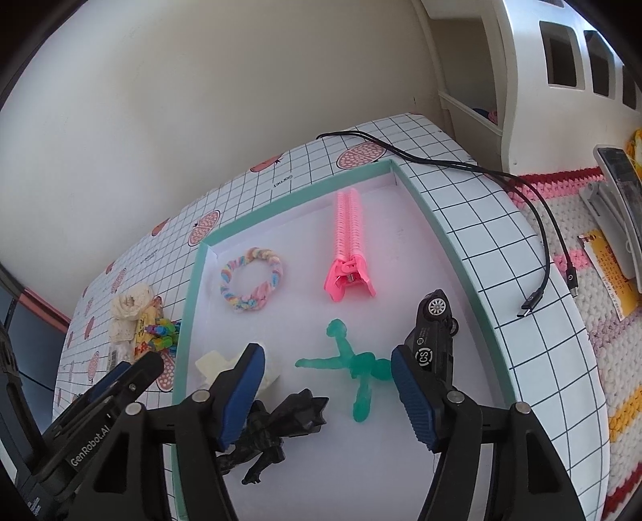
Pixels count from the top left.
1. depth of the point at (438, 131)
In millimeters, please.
That's 268 mm.
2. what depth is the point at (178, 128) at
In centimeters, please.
The point at (178, 128) sits about 36.5 cm away.
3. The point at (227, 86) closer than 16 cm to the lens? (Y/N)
N
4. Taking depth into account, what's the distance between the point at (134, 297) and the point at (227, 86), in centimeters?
40.0 cm or so.
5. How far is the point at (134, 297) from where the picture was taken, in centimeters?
It's about 29.1 cm away.
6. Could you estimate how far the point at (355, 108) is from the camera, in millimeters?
Depth: 380 mm.
